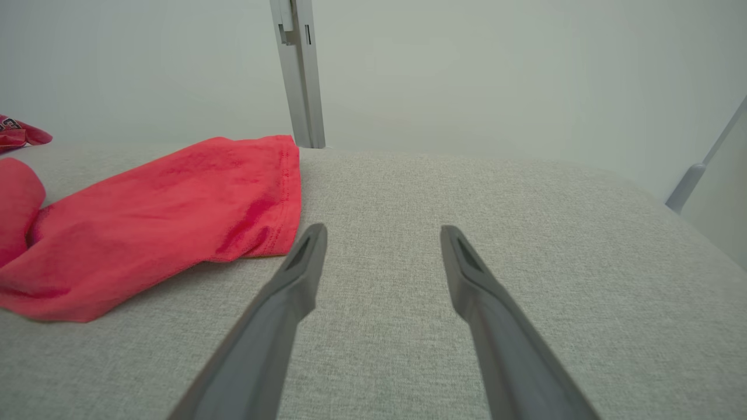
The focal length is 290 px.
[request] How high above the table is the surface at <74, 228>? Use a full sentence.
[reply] The surface at <74, 228> is 3.6 cm above the table.
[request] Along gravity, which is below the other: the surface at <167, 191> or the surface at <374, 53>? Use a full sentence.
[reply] Of the surface at <167, 191> and the surface at <374, 53>, the surface at <167, 191> is lower.
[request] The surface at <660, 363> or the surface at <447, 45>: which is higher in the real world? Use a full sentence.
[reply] The one that's higher is the surface at <447, 45>.
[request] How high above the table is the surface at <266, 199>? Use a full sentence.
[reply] Measured up from the table, the surface at <266, 199> is at 2.7 cm.
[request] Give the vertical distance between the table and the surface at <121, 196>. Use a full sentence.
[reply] Relative to the table, the height of the surface at <121, 196> is 3.1 cm.
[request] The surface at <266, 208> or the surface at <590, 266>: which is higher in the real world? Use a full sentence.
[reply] The one that's higher is the surface at <266, 208>.
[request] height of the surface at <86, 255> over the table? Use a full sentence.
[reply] The surface at <86, 255> is 2.5 cm above the table.
